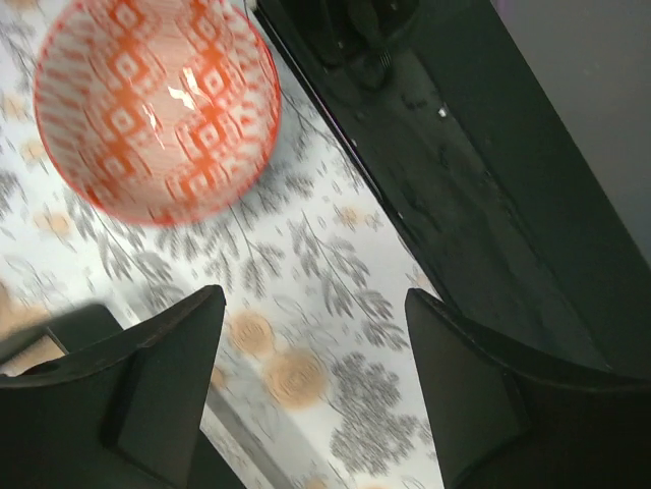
Operator: How far apart sideways are the gripper tips and the orange bowl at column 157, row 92, and in what direction in meters? No need to be exact. Just the number. Use signs: + is right.
Robot: -0.09
Operator: How much reach is still needed along the approach axis to get level with the orange bowl in meters? No need to be exact. Just the number.
Robot: 0.13
